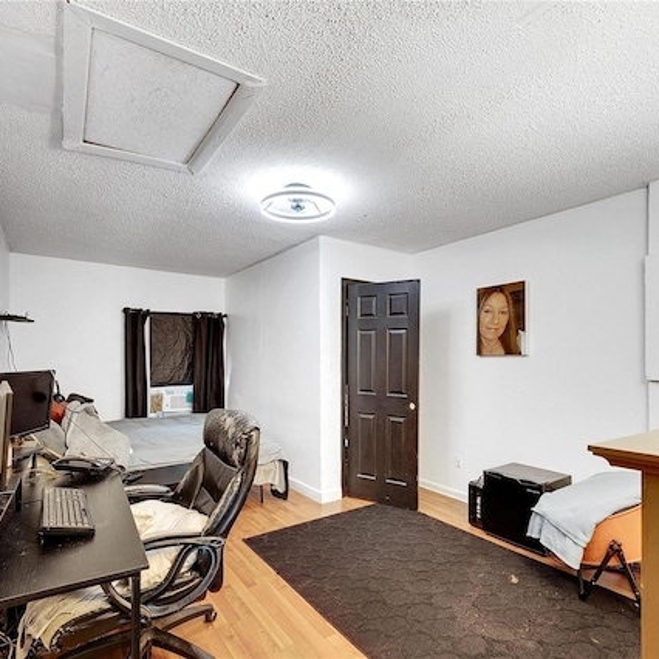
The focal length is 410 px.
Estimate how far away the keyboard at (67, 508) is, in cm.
144.5
